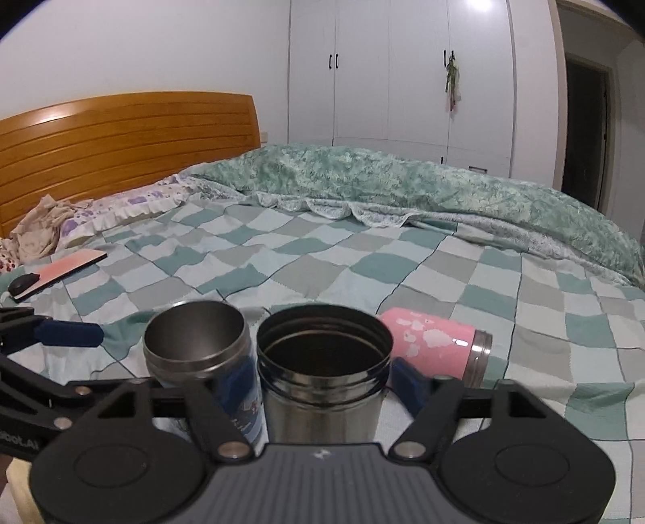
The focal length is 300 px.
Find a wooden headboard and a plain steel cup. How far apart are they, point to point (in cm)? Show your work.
Wooden headboard: pixel (90, 148), depth: about 93.0 cm
Plain steel cup: pixel (323, 359), depth: about 14.2 cm
Gap across the image: about 124.1 cm
Depth gap = 93.0 - 14.2 = 78.8 cm
Total distance = sqrt(gap across the image^2 + depth gap^2) = sqrt(124.1^2 + 78.8^2) = 147.0 cm
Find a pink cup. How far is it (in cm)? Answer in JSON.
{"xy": [440, 346], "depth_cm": 24.3}
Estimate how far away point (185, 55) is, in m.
1.220
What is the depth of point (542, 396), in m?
0.252
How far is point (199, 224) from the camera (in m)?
0.779
